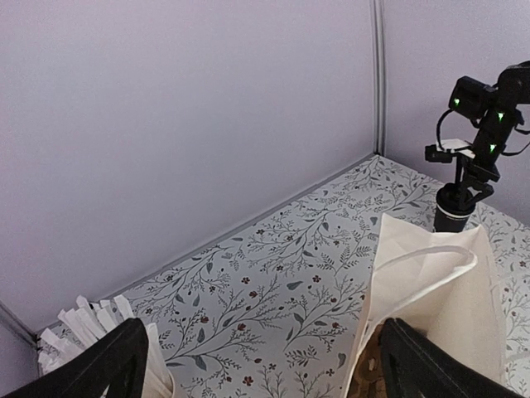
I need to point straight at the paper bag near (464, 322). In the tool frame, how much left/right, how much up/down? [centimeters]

You'd move 20.0 centimeters to the right and 11.7 centimeters down.

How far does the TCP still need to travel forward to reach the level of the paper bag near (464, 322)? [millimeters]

Still 74 millimeters.

